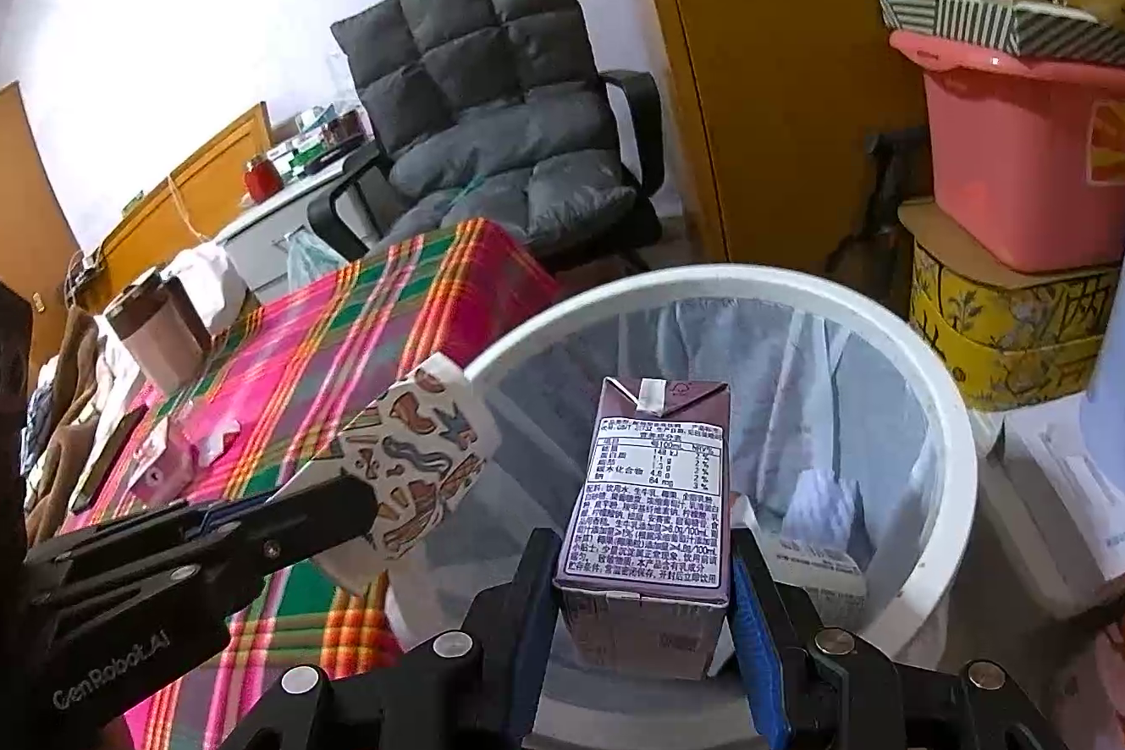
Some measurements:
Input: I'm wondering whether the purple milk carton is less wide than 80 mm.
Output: yes
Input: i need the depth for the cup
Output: 156 mm or so.
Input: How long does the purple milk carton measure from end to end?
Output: 77 mm or so.
